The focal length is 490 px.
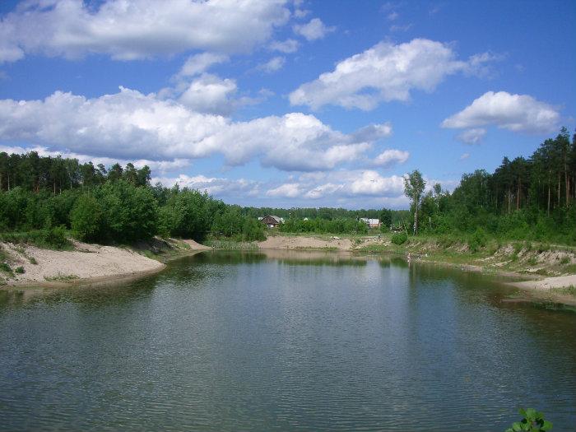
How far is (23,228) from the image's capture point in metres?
48.8

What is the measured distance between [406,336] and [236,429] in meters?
13.1

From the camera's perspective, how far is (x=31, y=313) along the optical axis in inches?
1048

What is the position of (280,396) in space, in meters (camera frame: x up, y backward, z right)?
(-5.87, -15.87, -0.25)

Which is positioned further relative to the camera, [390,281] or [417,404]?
[390,281]

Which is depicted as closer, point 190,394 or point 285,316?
point 190,394

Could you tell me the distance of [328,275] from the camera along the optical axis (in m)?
54.5

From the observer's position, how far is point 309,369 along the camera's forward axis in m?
18.7

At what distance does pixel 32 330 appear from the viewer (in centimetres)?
2320

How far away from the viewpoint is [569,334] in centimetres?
2464

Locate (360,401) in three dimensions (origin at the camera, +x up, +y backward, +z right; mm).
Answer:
(-5925, -15578, 2304)

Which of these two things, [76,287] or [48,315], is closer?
[48,315]

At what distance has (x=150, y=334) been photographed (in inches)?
928

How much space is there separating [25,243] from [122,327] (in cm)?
2096

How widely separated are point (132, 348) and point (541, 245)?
156 ft

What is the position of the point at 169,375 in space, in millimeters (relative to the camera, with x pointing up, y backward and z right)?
(-5801, -17688, -4321)

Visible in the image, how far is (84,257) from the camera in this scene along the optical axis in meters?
46.1

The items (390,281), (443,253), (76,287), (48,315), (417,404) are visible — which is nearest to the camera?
(417,404)

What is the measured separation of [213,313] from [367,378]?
45.2 ft

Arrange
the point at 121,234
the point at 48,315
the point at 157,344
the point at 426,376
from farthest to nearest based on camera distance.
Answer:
the point at 121,234 → the point at 48,315 → the point at 157,344 → the point at 426,376

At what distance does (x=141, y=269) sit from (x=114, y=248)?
22.3 feet

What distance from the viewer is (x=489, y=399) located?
1605 centimetres

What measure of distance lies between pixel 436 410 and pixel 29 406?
12266 millimetres
